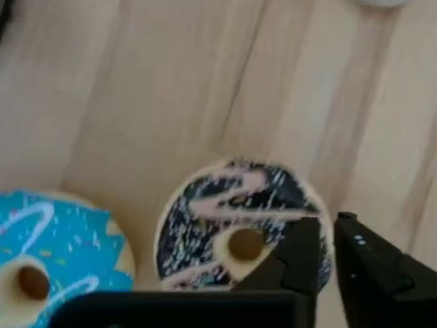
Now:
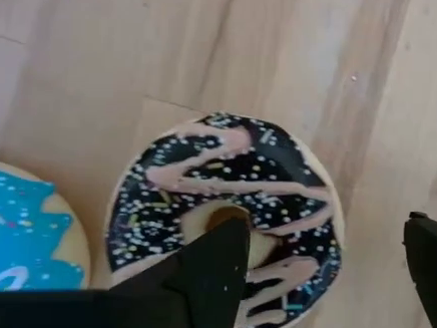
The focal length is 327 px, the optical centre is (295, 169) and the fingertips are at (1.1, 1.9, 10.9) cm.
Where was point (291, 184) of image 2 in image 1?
[294, 213]
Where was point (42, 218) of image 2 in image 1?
[106, 239]
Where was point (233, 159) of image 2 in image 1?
[251, 196]
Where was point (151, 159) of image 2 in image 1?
[192, 196]
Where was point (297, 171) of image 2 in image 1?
[298, 203]
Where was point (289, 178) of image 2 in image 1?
[292, 208]
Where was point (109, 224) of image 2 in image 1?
[158, 243]
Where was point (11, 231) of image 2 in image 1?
[87, 249]
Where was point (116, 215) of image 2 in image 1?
[165, 237]
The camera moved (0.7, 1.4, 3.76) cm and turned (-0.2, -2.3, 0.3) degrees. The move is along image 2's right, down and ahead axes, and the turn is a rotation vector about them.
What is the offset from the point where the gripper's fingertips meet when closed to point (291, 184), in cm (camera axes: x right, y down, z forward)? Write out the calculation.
Match in image 1: (294, 213)
Lens distortion: small
Corrected for the turn = (294, 213) rotated by (0.2, 2.3, -0.3) degrees = (307, 212)
Shift in y = 212 - 184 = 28 px
Pixels from centre = 212 - 169 = 43 px
Depth = (focal length * move down - pixels from centre * move ahead) / shift = (327 * 1.4 - 43 * 3.76) / 28 = (457.8 - 161.68) / 28 = 296.12 / 28 = 10.6 cm
Right of the camera = (x - centre x) * depth / focal length = (291 - 295) * 10.6 / 327 = -0.1 cm
Down from the camera = (y - centre y) * depth / focal length = (184 - 169) * 10.6 / 327 = 0.5 cm
Offset = (right, down, depth) - fingertips = (-0.1, 0.5, 10.6) - (1.1, 1.9, 10.9) = (-1.2, -1.4, -0.3) cm
Is that point where the fingertips would close? maybe
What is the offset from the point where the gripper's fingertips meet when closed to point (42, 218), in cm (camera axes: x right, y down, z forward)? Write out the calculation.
Match in image 1: (106, 239)
Lens distortion: small
Corrected for the turn = (106, 239) rotated by (0.2, 2.3, -0.3) degrees = (124, 237)
Shift in x = 124 - 42 = 82 px
Pixels from centre = 124 - 295 = -171 px
Depth = (focal length * move right - pixels from centre * move ahead) / shift = (327 * 0.7 - (-171) * 3.76) / 82 = (228.9 - (-642.96)) / 82 = 871.86 / 82 = 10.6 cm
Right of the camera = (x - centre x) * depth / focal length = (42 - 295) * 10.6 / 327 = -8.2 cm
Down from the camera = (y - centre y) * depth / focal length = (218 - 169) * 10.6 / 327 = 1.6 cm
Offset = (right, down, depth) - fingertips = (-8.2, 1.6, 10.6) - (1.1, 1.9, 10.9) = (-9.3, -0.3, -0.3) cm
Is that point where the fingertips would close? no
